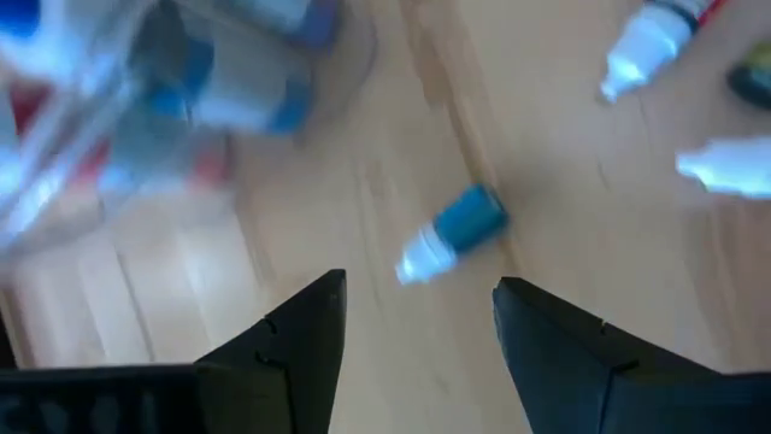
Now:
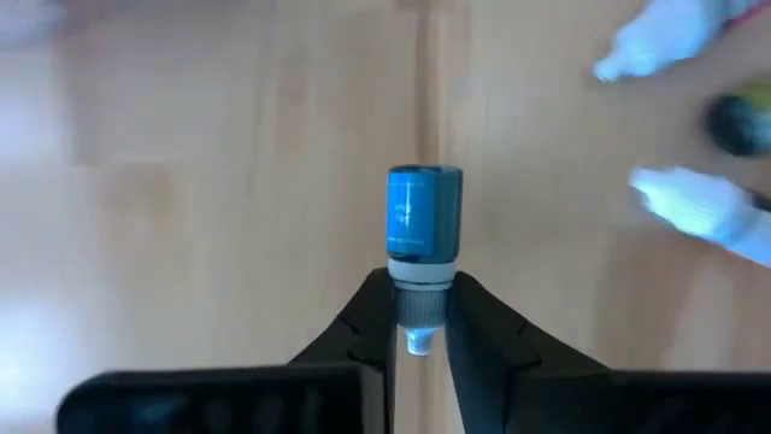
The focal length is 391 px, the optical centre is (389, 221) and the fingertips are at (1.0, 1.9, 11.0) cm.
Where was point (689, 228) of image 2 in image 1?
[753, 191]
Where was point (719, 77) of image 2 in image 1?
[730, 52]
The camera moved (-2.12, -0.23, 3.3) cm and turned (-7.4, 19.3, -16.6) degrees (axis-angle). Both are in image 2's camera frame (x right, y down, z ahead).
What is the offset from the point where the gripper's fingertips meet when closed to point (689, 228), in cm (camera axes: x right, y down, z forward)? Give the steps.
Same point in image 1: (753, 191)
Lens distortion: small
Without the rotation = (753, 191) rotated by (7.4, -19.3, 16.6) degrees = (563, 219)
Shift in x = 563 − 689 = -126 px
Pixels from centre = 563 − 389 = 174 px
Depth = (focal length × move right − pixels from centre × move ahead) / shift = (391 × (-2.12) − 174 × 3.3) / (-126) = (-828.92 − 574.2) / (-126) = -1403.12 / (-126) = 11.1 cm
Right of the camera = (x − centre x) × depth / focal length = (689 − 389) × 11.1 / 391 = 8.5 cm
Down from the camera = (y − centre y) × depth / focal length = (228 − 221) × 11.1 / 391 = 0.2 cm
Offset = (right, down, depth) − fingertips = (8.5, 0.2, 11.1) − (1.0, 1.9, 11.0) = (7.5, -1.7, 0.1) cm
If I closed now, would that point be between the fingertips? no
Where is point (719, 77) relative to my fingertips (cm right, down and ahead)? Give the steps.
Same point in image 1: (730, 52)
Lens distortion: small
Without the rotation = (730, 52) rotated by (7.4, -19.3, 16.6) degrees = (588, 104)
Shift in x = 588 − 719 = -131 px
Pixels from centre = 588 − 389 = 199 px
Depth = (focal length × move right − pixels from centre × move ahead) / shift = (391 × (-2.12) − 199 × 3.3) / (-131) = (-828.92 − 656.7) / (-131) = -1485.62 / (-131) = 11.3 cm
Right of the camera ≈ 9.7 cm
Down from the camera ≈ -4.2 cm
Offset = (right, down, depth) − fingertips = (9.7, -4.2, 11.3) − (1.0, 1.9, 11.0) = (8.7, -6.1, 0.3) cm
If I closed now, would that point be between the fingertips? no
